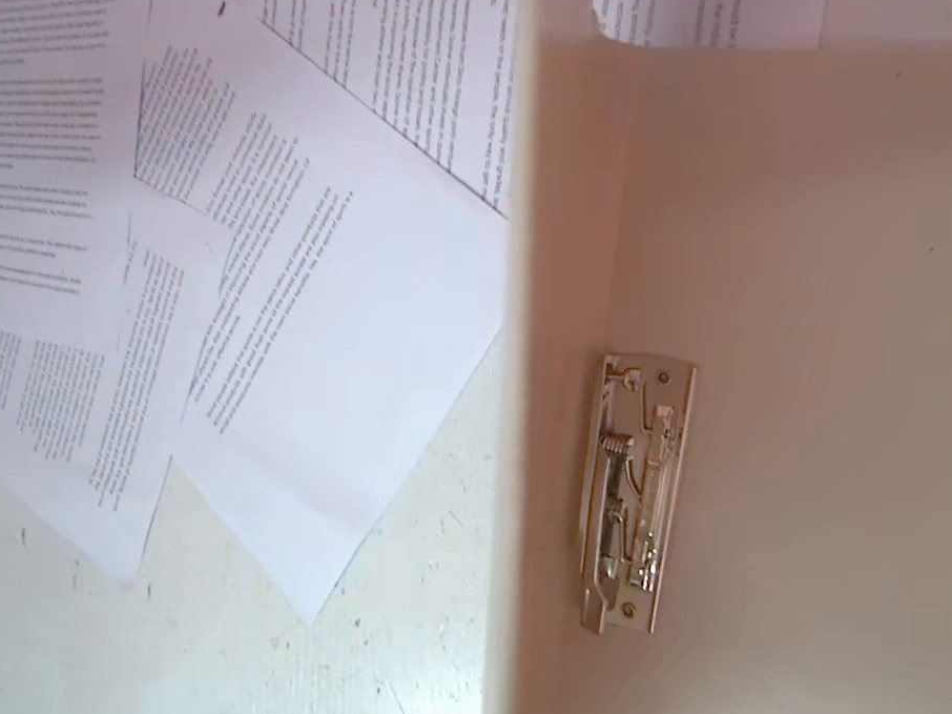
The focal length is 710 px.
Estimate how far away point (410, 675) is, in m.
0.329
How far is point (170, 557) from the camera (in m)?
0.400
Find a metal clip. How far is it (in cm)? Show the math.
Location: (641, 409)
Opposite edges: (607, 625), (649, 356)
Apparent size = √((649 − 607)² + (625 − 356)²) = 272 px
True size ≈ 9.8 cm
Depth = focal length × true size ÷ apparent size = 710 × 9.8 ÷ 272 = 25.6 cm
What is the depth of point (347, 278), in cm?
34.5
